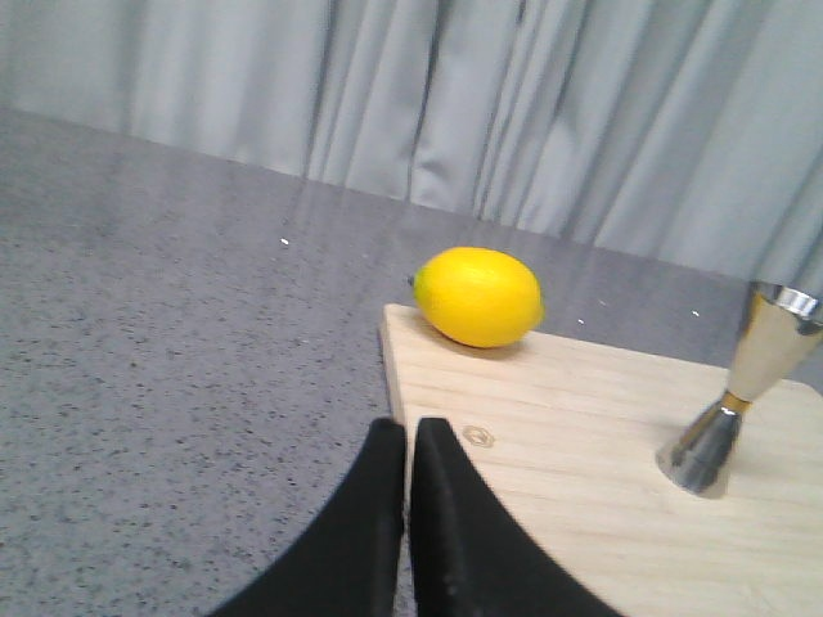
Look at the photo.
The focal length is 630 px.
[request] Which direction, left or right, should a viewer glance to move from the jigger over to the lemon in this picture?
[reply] left
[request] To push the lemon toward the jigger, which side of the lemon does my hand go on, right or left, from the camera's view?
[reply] left
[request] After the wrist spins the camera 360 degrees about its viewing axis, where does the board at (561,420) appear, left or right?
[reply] right
